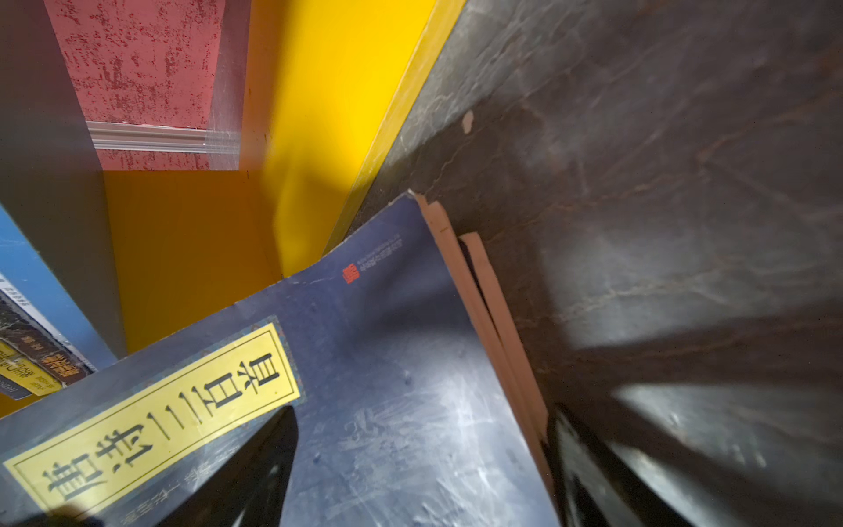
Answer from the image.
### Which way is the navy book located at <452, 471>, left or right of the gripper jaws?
Pretty sure it's right.

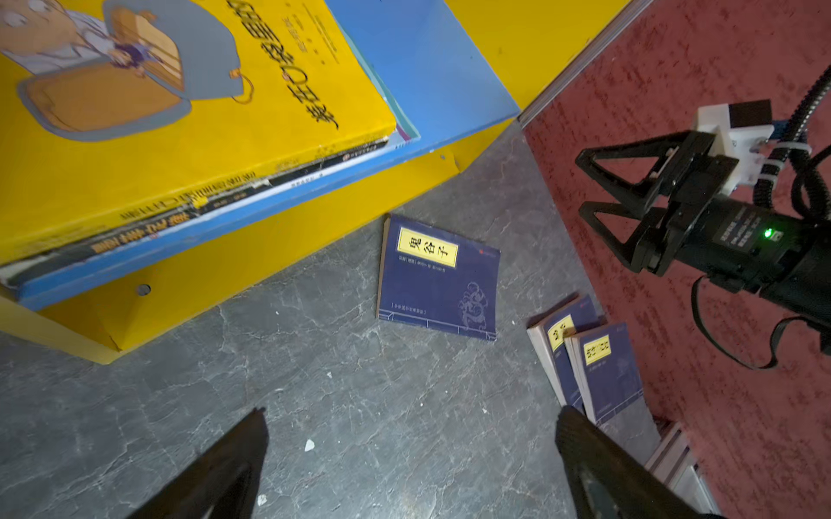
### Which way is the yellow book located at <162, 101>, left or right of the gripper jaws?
Pretty sure it's left.

